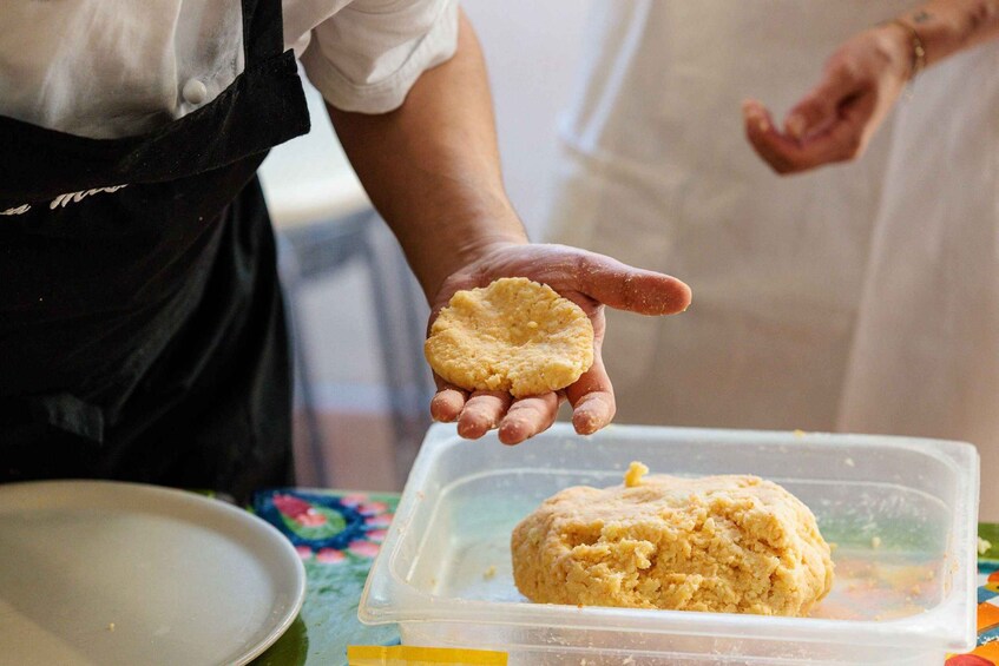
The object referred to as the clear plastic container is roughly 35.2 centimetres long.
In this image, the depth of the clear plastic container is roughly 106.1 centimetres.
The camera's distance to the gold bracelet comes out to 130.8 centimetres.
